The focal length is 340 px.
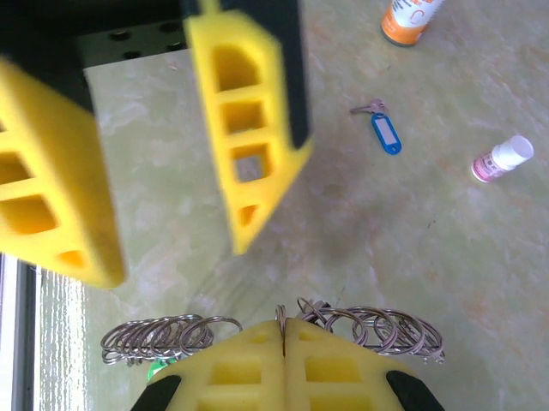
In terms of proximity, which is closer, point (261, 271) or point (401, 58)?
point (261, 271)

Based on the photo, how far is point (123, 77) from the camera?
0.314 m

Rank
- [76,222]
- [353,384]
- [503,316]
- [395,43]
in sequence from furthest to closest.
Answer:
1. [395,43]
2. [503,316]
3. [76,222]
4. [353,384]

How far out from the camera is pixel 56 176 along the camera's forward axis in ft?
0.251

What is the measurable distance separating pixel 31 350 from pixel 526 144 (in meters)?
0.442

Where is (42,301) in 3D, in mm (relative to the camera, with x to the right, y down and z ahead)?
(-167, 68, 236)

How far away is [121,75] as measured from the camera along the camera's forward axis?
31.4cm

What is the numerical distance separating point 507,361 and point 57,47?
37.4cm

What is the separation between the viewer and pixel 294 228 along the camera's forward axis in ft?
0.959

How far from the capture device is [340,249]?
29.4cm

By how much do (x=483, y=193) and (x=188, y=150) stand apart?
302mm

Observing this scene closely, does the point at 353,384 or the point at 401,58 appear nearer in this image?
the point at 353,384

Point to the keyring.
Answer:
[373, 330]

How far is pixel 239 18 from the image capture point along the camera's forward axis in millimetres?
73

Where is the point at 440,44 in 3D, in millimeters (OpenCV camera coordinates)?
(208, -207, 421)

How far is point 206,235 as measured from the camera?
0.903ft

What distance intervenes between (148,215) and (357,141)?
8.31 inches

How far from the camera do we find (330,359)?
7.1 centimetres
